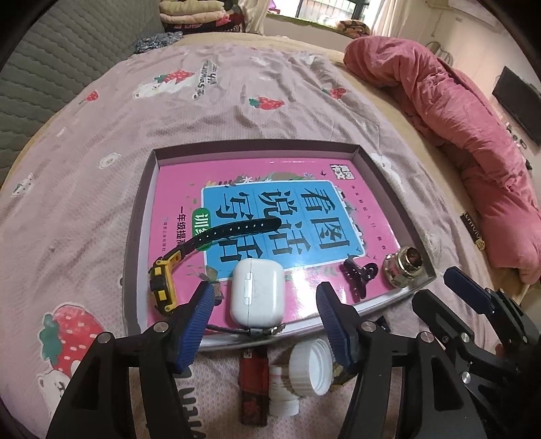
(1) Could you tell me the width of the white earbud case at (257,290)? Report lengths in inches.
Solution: about 1.7 in
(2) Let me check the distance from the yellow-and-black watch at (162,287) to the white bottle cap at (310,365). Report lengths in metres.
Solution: about 0.120 m
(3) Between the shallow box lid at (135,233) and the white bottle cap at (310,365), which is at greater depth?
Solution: the shallow box lid
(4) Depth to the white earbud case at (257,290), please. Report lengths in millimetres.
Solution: about 159 mm
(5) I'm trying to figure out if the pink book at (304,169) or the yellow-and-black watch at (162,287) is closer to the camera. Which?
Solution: the yellow-and-black watch
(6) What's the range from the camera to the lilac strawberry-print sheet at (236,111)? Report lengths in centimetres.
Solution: about 32.5 cm
